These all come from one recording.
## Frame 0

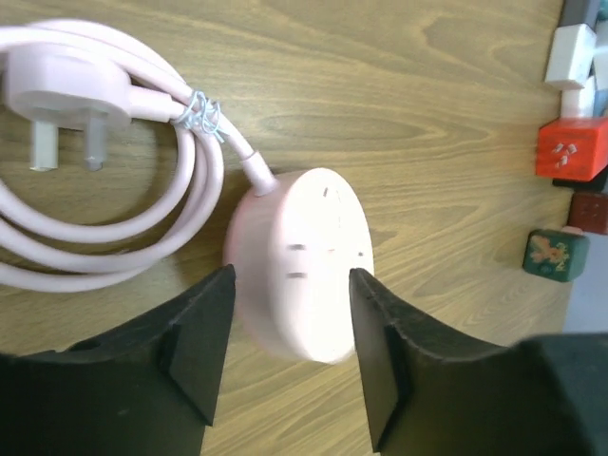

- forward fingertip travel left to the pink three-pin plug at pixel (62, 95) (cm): 3
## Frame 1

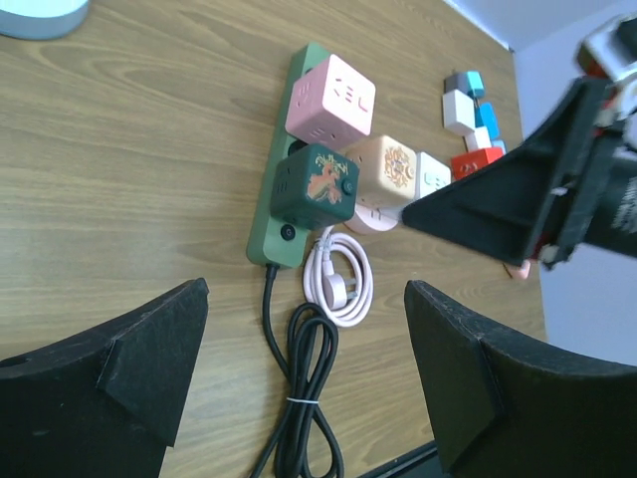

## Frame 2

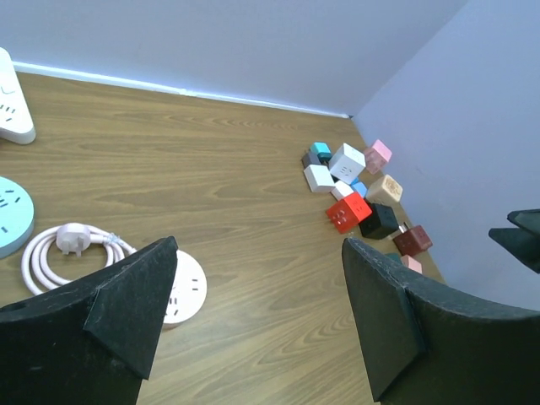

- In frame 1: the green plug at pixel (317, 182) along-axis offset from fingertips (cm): 16
